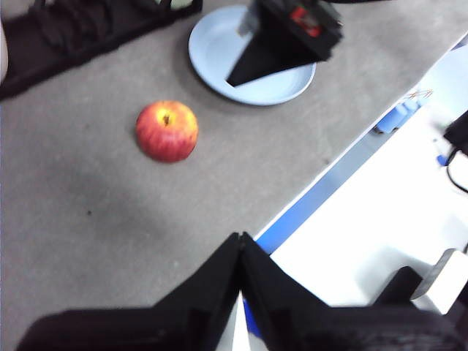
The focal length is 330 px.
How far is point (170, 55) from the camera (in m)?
0.508
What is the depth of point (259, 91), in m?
0.502
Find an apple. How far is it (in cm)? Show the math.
Pixel: (167, 129)
Edge pixels: (135, 131), (198, 131)
Size in the image = 198 - 135 = 63 px
Physical size ≈ 7.8 cm
Depth = focal length × physical size / size in the image = 330 × 7.8 / 63 = 40.9 cm
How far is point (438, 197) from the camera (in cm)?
47.0
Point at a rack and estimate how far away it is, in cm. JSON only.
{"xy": [73, 36], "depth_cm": 46.8}
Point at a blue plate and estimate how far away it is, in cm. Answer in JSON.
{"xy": [219, 51], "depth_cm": 52.2}
